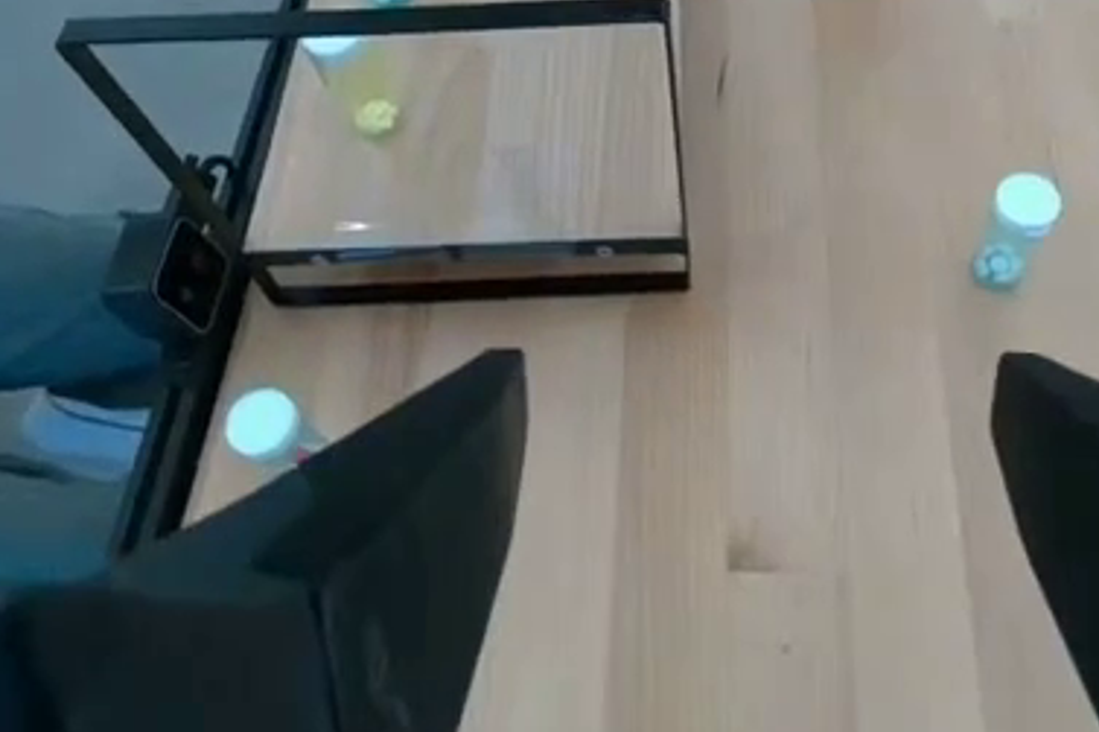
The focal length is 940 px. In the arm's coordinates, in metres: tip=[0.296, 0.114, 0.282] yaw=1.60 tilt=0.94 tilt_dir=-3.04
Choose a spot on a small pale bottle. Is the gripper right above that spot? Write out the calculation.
Small pale bottle: at (351, 59)
Going straight down, the gripper lands at: (776, 710)
Gap right in the image ~ -0.170 m
Gap up in the image ~ 0.242 m
Image right, in the arm's axes = (cos(yaw), sin(yaw)) = (cos(1.60), sin(1.60)) = (-0.029, 1.000)
Image up, in the arm's axes = (-sin(yaw), cos(yaw)) = (-1.000, -0.029)
Move = gap right * image right + gap up * image up = -0.170 * (-0.029, 1.000) + 0.242 * (-1.000, -0.029) = (-0.237, -0.177) m
Goal = tip + move = (0.296, 0.114) + (-0.237, -0.177) = (0.059, -0.063) m
Distance to move = sqrt((-0.237)**2 + (-0.177)**2) = 0.296 m
Lined up (within 0.02 m)? 0.296 >= 0.02, so no
